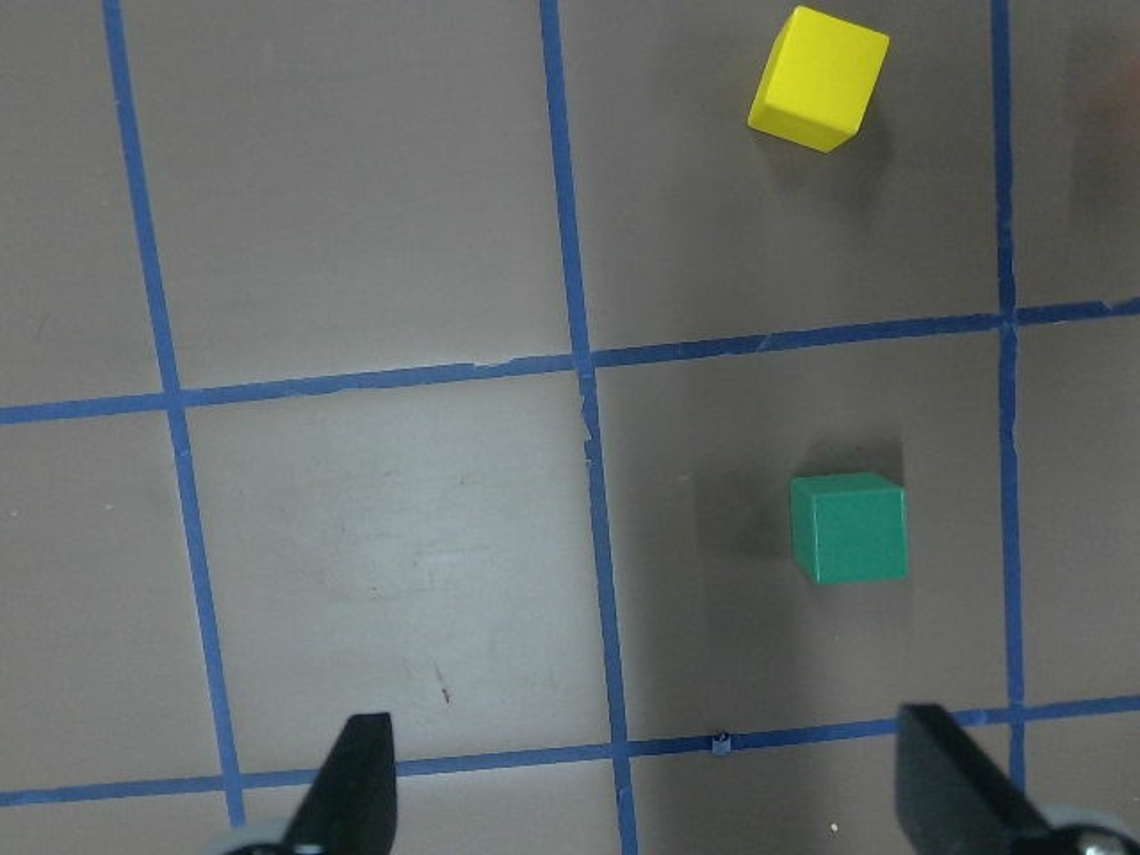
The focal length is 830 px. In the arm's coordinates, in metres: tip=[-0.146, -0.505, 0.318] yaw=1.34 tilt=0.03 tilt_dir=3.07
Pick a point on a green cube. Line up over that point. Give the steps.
Green cube: pixel (850, 528)
Where the gripper would land: (603, 483)
Offset right in the image: about 0.129 m
Offset up in the image: about -0.020 m
Image right, in the arm's axes = (cos(yaw), sin(yaw)) = (cos(1.34), sin(1.34)) = (0.229, 0.973)
Image up, in the arm's axes = (-sin(yaw), cos(yaw)) = (-0.973, 0.229)
Move = offset right * image right + offset up * image up = 0.129 * (0.229, 0.973) + (-0.020) * (-0.973, 0.229) = (0.049, 0.121) m
Goal = tip + move = (-0.146, -0.505) + (0.049, 0.121) = (-0.097, -0.384) m
Distance to move = sqrt(0.049^2 + 0.121^2) = 0.131 m
Already lined up (within 0.02 m)? 0.131 >= 0.02, so no
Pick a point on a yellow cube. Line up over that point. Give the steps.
Yellow cube: pixel (816, 79)
Where the gripper would land: (603, 483)
Offset right in the image: about 0.109 m
Offset up in the image: about 0.206 m
Image right, in the arm's axes = (cos(yaw), sin(yaw)) = (cos(1.34), sin(1.34)) = (0.229, 0.973)
Image up, in the arm's axes = (-sin(yaw), cos(yaw)) = (-0.973, 0.229)
Move = offset right * image right + offset up * image up = 0.109 * (0.229, 0.973) + 0.206 * (-0.973, 0.229) = (-0.175, 0.153) m
Goal = tip + move = (-0.146, -0.505) + (-0.175, 0.153) = (-0.321, -0.352) m
Distance to move = sqrt((-0.175)^2 + 0.153^2) = 0.232 m
Already lined up (within 0.02 m)? 0.232 >= 0.02, so no
